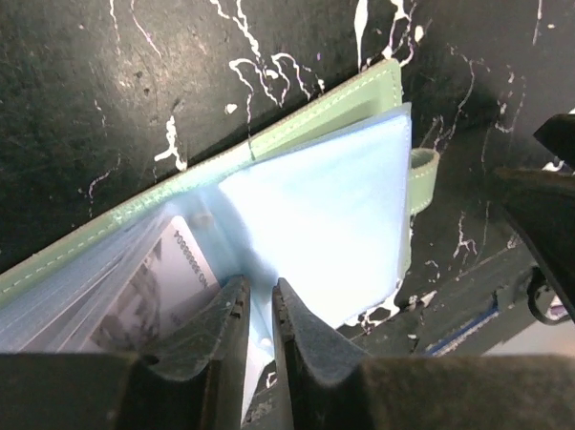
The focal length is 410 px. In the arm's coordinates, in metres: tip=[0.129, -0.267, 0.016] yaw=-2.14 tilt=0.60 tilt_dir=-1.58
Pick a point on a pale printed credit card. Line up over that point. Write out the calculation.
Pale printed credit card: pixel (171, 286)
Where the gripper would land: (257, 281)
Offset right in the image ≈ -0.035 m
Offset up in the image ≈ 0.021 m
Image right, in the arm's axes = (cos(yaw), sin(yaw)) = (cos(-2.14), sin(-2.14)) = (-0.539, -0.842)
Image up, in the arm's axes = (-sin(yaw), cos(yaw)) = (0.842, -0.539)
Move = offset right × image right + offset up × image up = -0.035 × (-0.539, -0.842) + 0.021 × (0.842, -0.539) = (0.037, 0.018) m
Goal = tip + move = (0.129, -0.267) + (0.037, 0.018) = (0.166, -0.249) m
Distance to move = √(0.037² + 0.018²) = 0.041 m
Already lined up (within 0.02 m)? 0.041 ≥ 0.02, so no
